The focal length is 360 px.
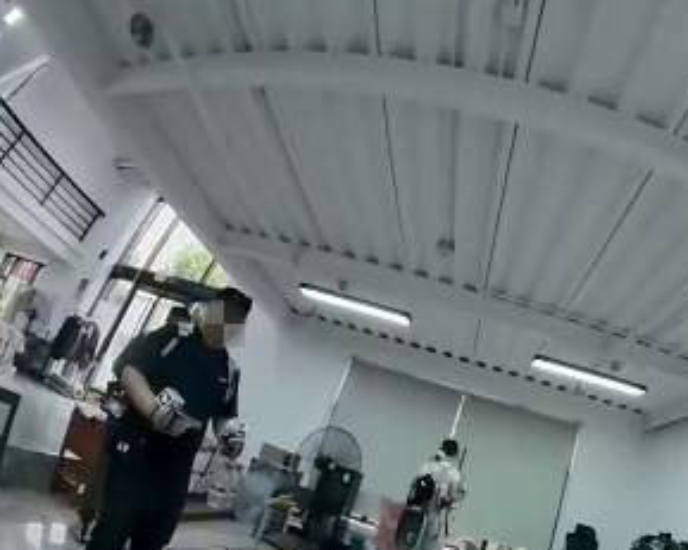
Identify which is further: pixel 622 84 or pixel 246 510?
pixel 246 510

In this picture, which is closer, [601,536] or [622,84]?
[622,84]

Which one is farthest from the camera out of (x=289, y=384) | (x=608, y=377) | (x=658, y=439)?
(x=289, y=384)

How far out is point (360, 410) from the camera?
14.537 feet

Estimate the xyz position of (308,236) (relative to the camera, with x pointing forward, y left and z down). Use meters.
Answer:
(3.631, 0.330, -0.351)

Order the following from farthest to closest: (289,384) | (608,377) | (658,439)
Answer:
(289,384), (658,439), (608,377)

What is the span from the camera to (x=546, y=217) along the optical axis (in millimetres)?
2058

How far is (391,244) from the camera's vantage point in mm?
3112

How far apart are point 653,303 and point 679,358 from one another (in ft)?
2.83

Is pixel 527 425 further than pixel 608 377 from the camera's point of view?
Yes

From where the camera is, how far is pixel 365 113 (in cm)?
219.5

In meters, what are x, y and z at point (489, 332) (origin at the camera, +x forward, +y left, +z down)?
(3.540, -1.477, 0.553)

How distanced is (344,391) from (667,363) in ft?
12.40

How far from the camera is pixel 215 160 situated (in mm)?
3264

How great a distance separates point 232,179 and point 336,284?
1.48 meters

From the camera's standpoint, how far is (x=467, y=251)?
8.892ft

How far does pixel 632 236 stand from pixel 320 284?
3.24m

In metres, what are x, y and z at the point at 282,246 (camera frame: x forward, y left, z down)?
(3.908, 0.612, -0.286)

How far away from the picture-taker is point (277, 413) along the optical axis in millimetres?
4735

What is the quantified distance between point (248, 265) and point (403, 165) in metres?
2.79

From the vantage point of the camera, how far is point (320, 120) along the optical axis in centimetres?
240.2

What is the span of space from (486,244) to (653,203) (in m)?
1.19

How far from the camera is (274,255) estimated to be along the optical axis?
3881 millimetres
